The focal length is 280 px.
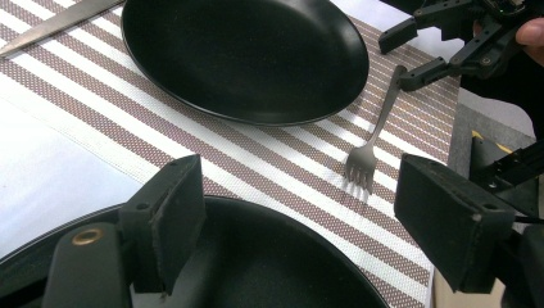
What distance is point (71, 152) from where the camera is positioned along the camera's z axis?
17.6cm

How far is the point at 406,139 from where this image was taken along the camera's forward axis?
250 millimetres

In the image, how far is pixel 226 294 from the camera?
0.450 feet

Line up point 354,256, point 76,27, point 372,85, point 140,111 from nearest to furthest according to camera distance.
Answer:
point 354,256
point 140,111
point 76,27
point 372,85

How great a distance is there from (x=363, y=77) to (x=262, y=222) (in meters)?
0.162

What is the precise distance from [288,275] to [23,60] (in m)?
0.240

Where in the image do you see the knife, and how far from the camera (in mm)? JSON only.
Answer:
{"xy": [60, 19], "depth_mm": 230}

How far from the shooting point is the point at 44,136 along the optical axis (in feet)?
0.581

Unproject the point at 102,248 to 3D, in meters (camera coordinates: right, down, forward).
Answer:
(-0.036, 0.020, 0.058)

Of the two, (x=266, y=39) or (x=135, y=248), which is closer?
(x=135, y=248)

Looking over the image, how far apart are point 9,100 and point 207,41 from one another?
148 millimetres

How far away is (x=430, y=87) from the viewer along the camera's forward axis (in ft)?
0.976

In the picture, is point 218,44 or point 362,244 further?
point 218,44

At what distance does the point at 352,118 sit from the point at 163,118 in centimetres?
15.7

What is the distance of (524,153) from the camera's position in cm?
113.6

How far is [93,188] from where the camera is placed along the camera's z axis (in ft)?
0.550

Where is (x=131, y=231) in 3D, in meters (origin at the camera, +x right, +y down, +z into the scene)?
(-0.033, 0.018, 0.065)

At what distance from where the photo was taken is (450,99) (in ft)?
0.968
